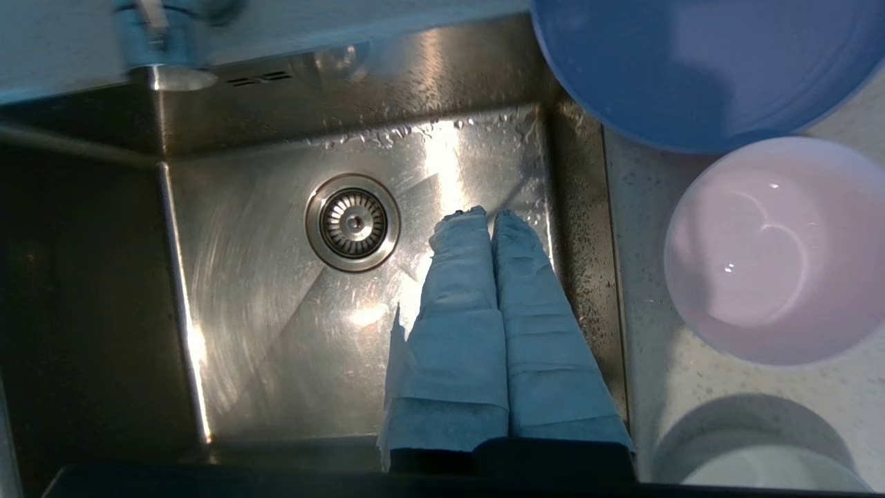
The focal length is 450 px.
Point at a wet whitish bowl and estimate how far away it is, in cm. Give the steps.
Location: (776, 244)
Edge pixels: (774, 139), (774, 364)
Span in the image = 364 - 139 = 225 px
True span ≈ 12.2 cm
Depth = focal length · true span / span in the image = 450 · 12.2 / 225 = 24.4 cm
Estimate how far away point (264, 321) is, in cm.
59.3
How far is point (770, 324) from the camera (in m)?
0.264
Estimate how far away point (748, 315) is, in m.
0.270
